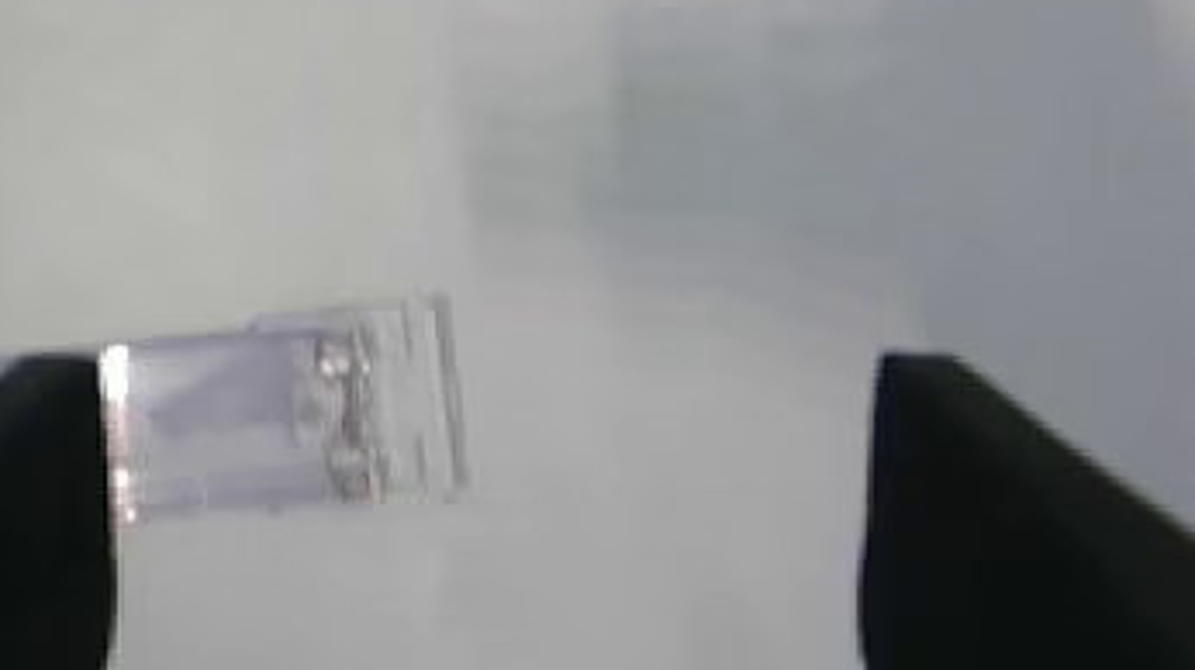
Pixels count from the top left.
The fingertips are 7.9 inches off the table.
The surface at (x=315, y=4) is 0.0 inches above the table.
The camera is 12.7 inches above the table.
